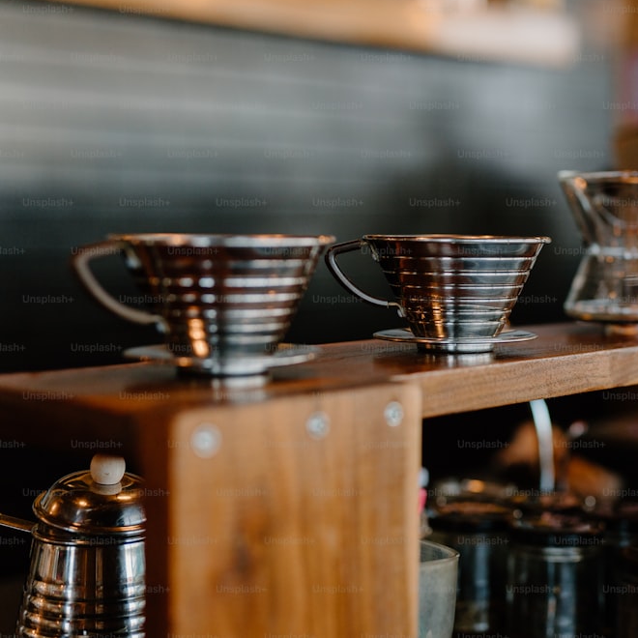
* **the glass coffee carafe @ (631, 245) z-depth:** 1.14 m
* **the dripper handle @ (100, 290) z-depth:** 0.84 m
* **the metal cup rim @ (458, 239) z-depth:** 0.93 m
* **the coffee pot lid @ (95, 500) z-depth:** 0.91 m
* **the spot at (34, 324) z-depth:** 1.35 m
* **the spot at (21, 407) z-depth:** 0.83 m
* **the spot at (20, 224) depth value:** 1.32 m
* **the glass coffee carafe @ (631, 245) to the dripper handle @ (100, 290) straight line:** 0.44 m
